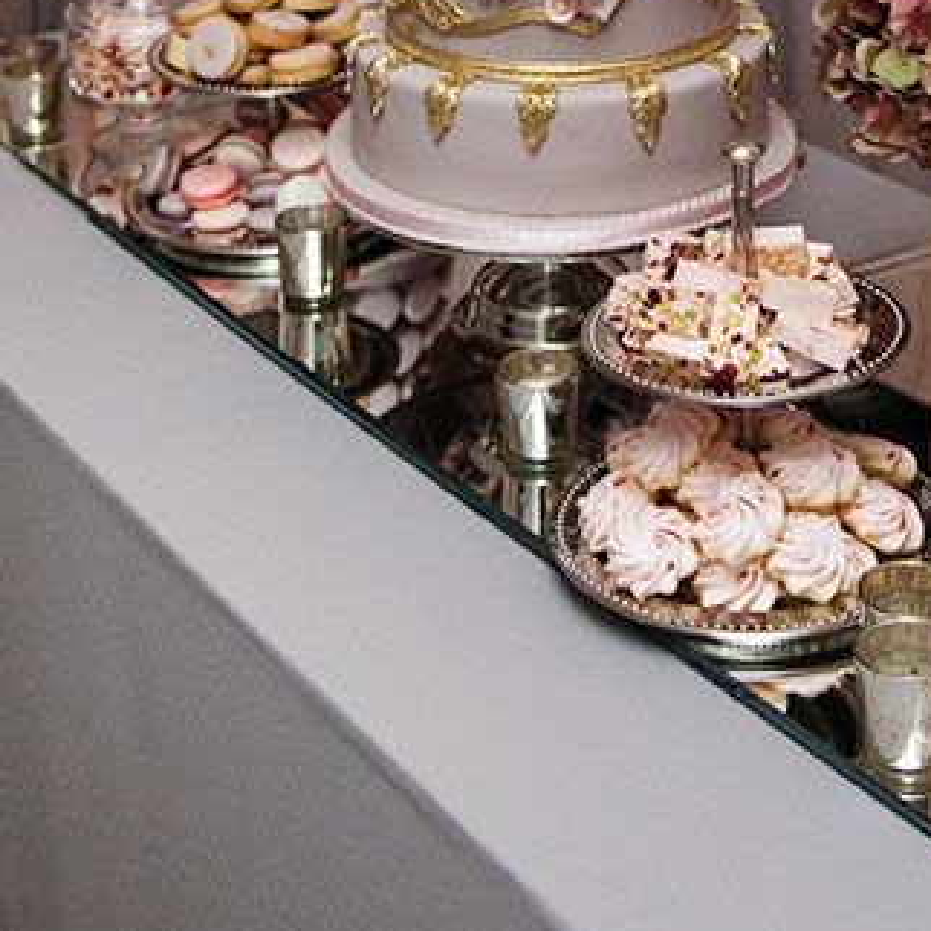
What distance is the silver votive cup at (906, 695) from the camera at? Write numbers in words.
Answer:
Six feet.
